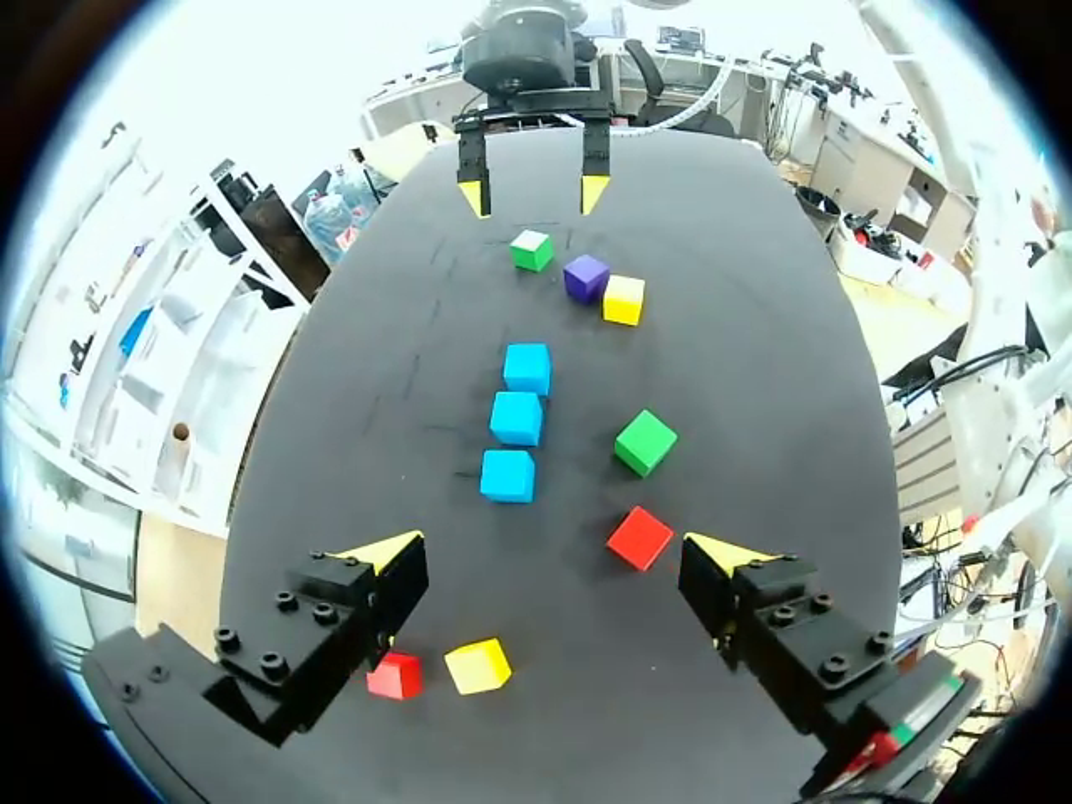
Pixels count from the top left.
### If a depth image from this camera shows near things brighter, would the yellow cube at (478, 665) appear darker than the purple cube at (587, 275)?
No

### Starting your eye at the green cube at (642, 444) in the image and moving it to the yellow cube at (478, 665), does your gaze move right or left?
Left

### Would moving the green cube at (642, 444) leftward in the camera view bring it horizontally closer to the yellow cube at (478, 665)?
Yes

